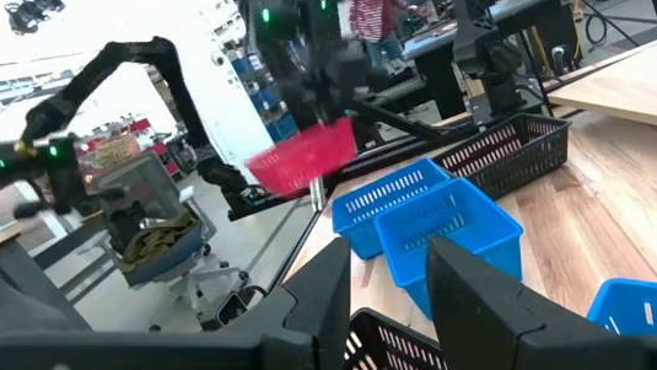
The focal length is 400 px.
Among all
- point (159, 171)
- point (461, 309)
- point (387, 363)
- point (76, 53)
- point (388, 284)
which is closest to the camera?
point (461, 309)

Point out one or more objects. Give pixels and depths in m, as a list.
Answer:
- black basket (378, 349): 0.329 m

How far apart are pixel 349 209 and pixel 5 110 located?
12.918ft

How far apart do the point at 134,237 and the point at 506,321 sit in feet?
8.508

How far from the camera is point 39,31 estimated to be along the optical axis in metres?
3.572

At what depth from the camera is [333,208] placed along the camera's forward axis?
0.603m

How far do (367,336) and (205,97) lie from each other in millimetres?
4425

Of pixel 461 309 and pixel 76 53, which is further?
pixel 76 53

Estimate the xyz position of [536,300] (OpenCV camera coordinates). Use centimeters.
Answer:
(3.6, 2.0, 6.7)

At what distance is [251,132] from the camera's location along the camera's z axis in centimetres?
467.9

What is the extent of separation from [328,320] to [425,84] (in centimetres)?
142.2

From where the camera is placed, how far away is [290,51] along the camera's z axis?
587mm

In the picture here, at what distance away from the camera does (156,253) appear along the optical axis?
2.359 metres

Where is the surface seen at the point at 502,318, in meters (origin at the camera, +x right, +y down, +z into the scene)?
(0.028, 0.021, 0.061)

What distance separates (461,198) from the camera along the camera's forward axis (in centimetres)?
49.6

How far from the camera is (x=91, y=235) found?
114.65 inches

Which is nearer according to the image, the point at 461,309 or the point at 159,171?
the point at 461,309

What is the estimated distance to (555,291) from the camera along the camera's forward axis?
0.344 m
